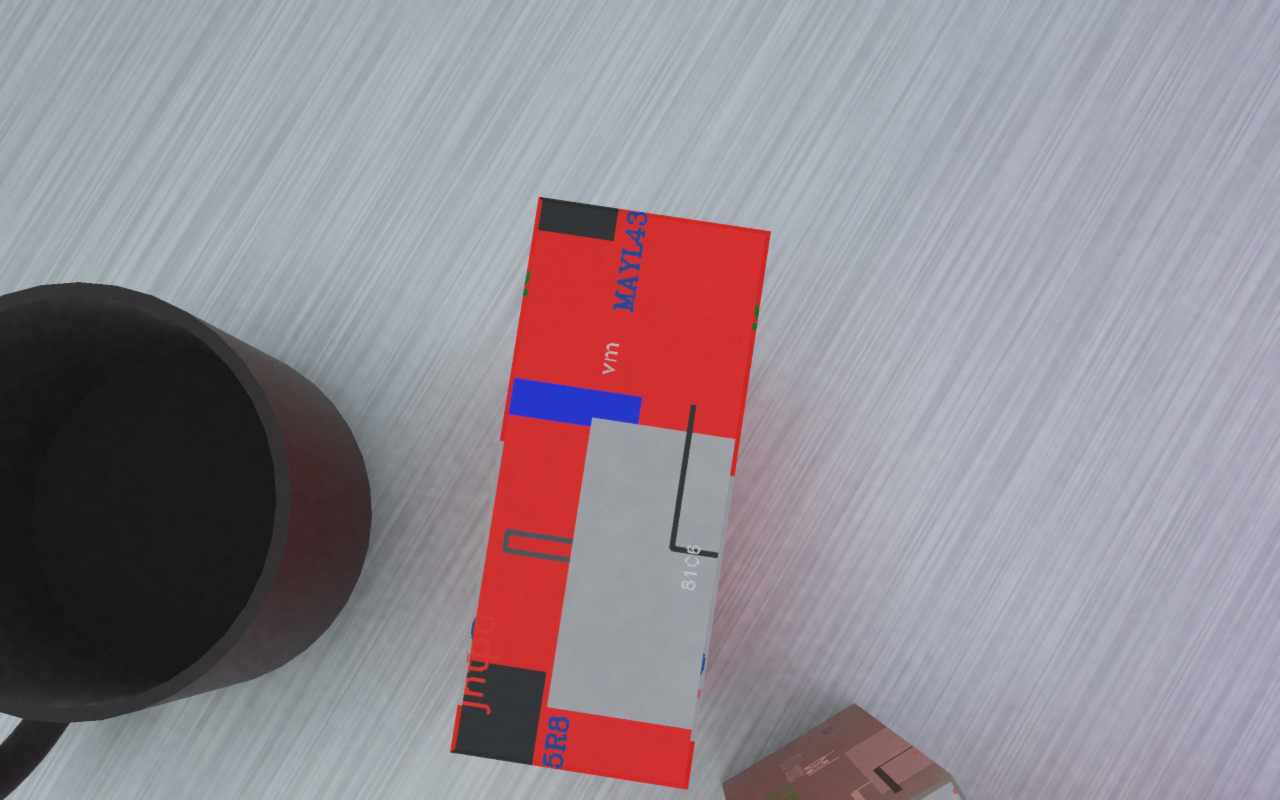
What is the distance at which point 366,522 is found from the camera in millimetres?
479

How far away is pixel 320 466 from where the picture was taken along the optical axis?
1.377 feet

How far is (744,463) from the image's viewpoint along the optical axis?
48.6cm

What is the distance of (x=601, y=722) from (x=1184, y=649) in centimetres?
22.8

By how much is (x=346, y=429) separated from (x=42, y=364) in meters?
0.078

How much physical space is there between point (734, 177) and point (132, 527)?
0.586 feet

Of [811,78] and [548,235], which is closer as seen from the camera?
[548,235]

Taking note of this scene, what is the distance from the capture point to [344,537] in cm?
44.8

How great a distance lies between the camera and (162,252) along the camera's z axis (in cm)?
49.3

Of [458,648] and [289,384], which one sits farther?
[458,648]

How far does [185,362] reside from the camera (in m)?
0.487

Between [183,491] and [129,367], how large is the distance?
3.5 centimetres

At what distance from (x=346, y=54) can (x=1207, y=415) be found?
9.52 inches

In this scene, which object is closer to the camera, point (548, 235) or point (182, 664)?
point (548, 235)

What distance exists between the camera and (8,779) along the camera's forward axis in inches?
17.32

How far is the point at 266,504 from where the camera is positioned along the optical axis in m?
0.483

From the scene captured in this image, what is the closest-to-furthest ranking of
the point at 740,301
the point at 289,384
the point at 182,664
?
the point at 740,301 → the point at 289,384 → the point at 182,664

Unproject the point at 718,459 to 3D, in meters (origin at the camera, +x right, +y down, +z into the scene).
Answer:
(0.013, 0.010, 0.307)

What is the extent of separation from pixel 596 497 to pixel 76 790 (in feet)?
0.777

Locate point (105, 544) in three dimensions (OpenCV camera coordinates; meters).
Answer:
(-0.136, 0.037, 0.483)

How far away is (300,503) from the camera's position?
392mm

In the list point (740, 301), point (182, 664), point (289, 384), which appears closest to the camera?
point (740, 301)

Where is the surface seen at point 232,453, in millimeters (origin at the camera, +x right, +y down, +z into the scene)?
(-104, 14, 484)
